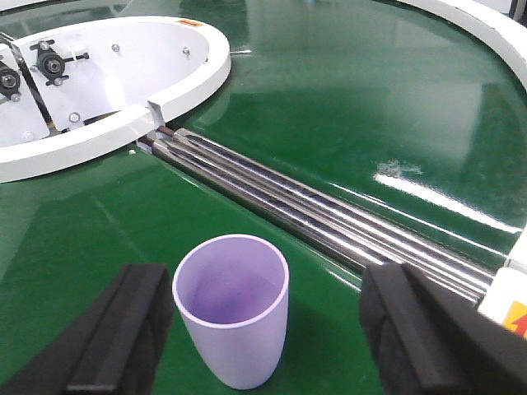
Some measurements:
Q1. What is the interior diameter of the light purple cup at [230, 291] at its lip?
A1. about 7.3 cm

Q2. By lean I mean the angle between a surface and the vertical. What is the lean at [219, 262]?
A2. about 6 degrees

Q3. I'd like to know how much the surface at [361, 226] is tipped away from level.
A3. about 3 degrees

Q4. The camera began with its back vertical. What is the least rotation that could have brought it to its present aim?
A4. about 40 degrees

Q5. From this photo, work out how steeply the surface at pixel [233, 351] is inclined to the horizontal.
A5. about 86 degrees

